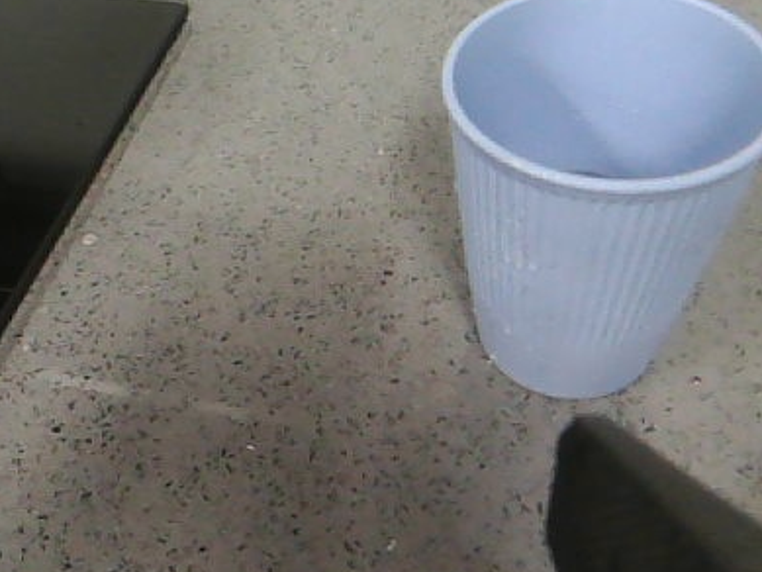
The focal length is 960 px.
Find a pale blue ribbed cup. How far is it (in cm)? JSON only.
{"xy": [618, 108], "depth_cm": 27.6}
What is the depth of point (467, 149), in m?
0.238
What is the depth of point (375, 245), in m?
0.356
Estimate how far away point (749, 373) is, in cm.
30.0
